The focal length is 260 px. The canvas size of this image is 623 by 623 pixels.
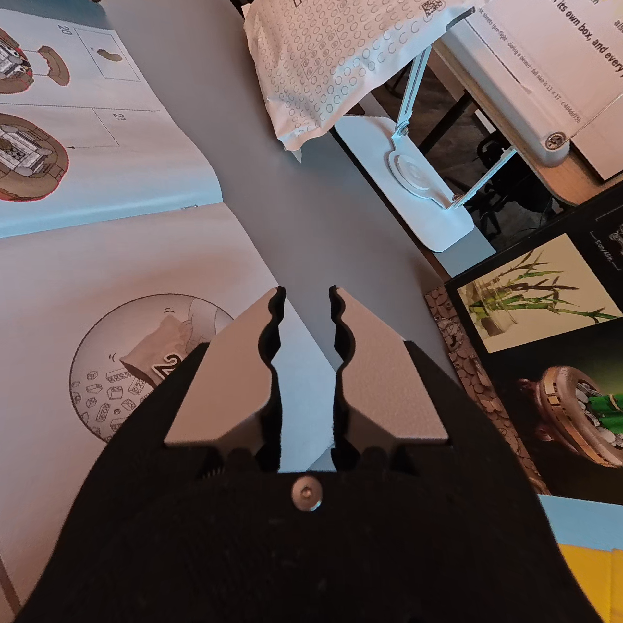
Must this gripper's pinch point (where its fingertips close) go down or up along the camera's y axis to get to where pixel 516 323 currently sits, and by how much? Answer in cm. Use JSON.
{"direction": "down", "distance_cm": 2.3}

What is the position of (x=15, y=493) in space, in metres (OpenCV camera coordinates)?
(-0.119, 0.073, 0.105)

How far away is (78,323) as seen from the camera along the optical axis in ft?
0.449

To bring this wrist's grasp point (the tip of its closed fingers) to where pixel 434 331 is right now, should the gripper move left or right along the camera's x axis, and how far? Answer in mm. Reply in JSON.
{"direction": "right", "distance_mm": 126}

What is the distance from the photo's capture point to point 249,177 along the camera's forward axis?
0.771 ft

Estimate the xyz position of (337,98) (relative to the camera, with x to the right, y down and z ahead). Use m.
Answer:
(0.023, -0.185, 0.227)

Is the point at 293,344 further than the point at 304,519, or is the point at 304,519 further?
the point at 293,344

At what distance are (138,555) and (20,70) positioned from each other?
0.297m

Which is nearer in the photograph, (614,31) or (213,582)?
(213,582)

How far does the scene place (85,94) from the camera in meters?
0.192

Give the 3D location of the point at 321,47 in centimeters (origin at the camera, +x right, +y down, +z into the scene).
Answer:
(0.8, -22.6, 22.4)

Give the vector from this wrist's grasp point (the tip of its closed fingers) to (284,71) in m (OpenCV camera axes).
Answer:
(-0.024, -0.213, 0.093)

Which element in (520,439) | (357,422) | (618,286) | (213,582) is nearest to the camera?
(213,582)

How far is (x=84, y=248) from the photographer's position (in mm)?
152

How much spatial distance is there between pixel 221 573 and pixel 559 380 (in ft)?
0.813

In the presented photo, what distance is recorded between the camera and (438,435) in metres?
0.064

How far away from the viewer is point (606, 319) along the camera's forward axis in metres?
0.170

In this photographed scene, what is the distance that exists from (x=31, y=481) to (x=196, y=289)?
113 millimetres

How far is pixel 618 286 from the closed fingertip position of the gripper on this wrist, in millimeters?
195

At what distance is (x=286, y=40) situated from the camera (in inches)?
9.56

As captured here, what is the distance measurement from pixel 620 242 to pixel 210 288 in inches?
10.31

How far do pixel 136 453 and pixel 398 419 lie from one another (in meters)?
0.064

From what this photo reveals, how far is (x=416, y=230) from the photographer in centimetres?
32.0

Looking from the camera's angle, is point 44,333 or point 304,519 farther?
point 44,333

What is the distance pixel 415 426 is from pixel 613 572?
234 mm

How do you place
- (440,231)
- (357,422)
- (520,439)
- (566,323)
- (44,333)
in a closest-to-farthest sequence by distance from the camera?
(357,422), (44,333), (566,323), (520,439), (440,231)

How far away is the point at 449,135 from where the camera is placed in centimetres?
284.3
